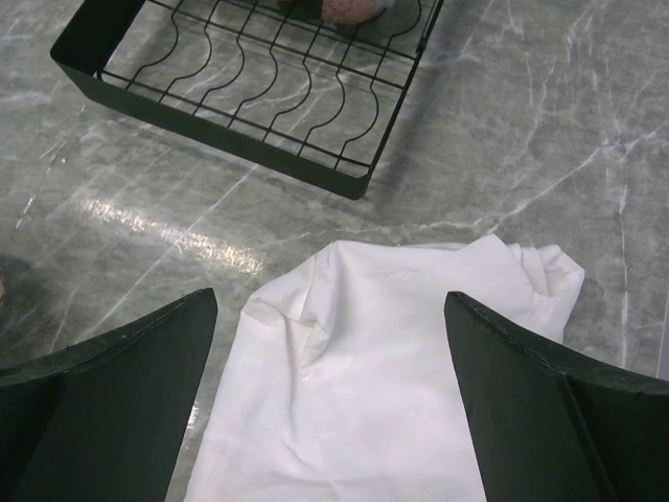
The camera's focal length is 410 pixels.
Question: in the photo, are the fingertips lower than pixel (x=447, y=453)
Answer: No.

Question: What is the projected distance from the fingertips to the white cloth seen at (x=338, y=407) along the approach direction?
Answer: 1.4 in.

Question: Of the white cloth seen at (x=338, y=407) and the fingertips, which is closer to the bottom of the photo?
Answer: The white cloth seen at (x=338, y=407).

